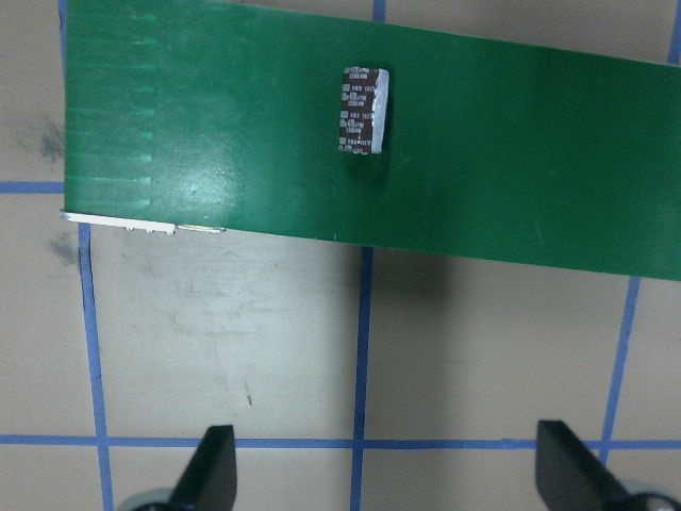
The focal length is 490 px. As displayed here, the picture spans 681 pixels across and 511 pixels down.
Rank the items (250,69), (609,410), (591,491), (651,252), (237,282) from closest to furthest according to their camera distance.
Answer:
(591,491) < (250,69) < (651,252) < (237,282) < (609,410)

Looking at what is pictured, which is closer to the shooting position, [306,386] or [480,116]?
[480,116]

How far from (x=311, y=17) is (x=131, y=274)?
10.18 inches

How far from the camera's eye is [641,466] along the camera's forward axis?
1.590 feet

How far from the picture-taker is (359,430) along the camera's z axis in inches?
18.33

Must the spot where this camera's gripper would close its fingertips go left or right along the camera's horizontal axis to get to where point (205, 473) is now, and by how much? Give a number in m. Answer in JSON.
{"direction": "left", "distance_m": 0.045}

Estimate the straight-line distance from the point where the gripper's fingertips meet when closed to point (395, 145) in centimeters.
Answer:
22.5

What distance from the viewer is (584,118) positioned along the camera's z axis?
34.3 centimetres

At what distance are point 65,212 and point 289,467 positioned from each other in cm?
30.4

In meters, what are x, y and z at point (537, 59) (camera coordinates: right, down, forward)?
(0.130, -0.132, 0.333)

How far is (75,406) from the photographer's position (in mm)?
452

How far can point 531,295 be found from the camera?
44.1 centimetres

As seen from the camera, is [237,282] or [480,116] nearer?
[480,116]

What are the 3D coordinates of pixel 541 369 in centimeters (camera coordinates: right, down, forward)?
(18.2, 10.7, 45.8)

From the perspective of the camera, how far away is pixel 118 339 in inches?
17.27

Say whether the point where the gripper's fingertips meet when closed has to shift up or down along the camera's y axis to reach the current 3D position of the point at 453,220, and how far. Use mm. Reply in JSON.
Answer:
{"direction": "up", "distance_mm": 82}

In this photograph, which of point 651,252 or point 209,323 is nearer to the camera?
point 651,252

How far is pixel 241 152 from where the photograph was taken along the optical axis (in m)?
0.336

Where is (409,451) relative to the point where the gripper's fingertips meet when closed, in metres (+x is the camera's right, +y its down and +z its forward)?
(0.050, 0.131, 0.312)

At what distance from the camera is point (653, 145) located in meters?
0.349

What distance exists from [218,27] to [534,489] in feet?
1.625

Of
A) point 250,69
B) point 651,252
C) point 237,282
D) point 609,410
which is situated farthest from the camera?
point 609,410

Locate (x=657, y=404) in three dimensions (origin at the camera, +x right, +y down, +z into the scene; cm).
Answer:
(29.9, 14.3, 46.9)

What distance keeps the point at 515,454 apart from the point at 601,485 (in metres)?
0.407

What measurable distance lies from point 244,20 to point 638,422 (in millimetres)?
494

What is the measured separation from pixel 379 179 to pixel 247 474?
1.038ft

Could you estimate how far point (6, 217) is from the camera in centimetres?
41.1
